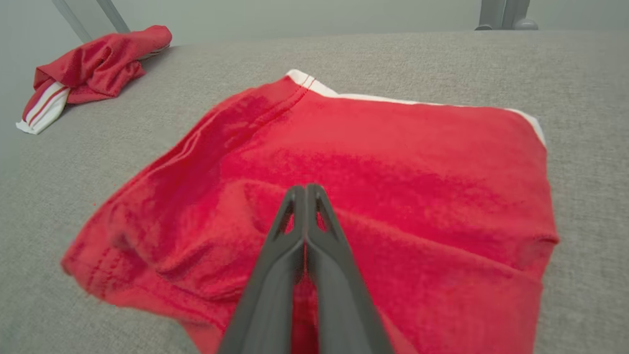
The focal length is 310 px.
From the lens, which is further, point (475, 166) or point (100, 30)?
point (100, 30)

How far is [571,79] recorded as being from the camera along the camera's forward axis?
0.20m

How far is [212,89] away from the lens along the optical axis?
28.9 centimetres

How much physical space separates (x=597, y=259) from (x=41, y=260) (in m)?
0.31

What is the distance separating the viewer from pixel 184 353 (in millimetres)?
138

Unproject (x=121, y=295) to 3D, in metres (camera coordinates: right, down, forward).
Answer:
(-0.080, 0.049, 0.121)

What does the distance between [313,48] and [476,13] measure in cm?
33.6

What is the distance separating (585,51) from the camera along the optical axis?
22.0 cm

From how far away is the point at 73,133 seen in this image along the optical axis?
1.008 ft

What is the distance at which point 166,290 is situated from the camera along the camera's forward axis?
0.399ft

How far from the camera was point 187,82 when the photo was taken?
0.32 m

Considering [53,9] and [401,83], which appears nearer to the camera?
[401,83]

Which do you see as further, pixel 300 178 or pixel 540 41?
pixel 540 41

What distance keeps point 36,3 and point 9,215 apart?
714 mm

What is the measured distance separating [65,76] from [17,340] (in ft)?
0.97

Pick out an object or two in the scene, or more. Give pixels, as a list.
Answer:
- garment (394, 151)

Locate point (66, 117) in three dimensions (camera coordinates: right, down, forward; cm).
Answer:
(-30.0, -7.2, 34.3)

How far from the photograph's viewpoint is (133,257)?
0.414ft
